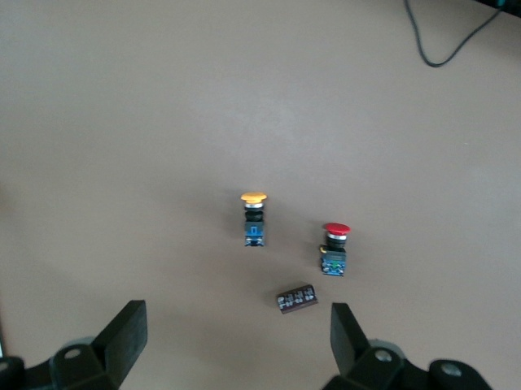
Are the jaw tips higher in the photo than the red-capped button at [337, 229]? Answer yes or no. No.
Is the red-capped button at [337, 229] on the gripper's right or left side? Right.
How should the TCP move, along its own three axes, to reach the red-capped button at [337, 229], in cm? Right 12.8 centimeters, then down 2.8 centimeters, then forward 31.6 centimeters.
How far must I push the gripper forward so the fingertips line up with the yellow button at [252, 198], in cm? 31.4 centimeters.
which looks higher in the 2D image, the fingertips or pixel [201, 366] The fingertips.
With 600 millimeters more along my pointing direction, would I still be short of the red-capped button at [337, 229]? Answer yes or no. No.
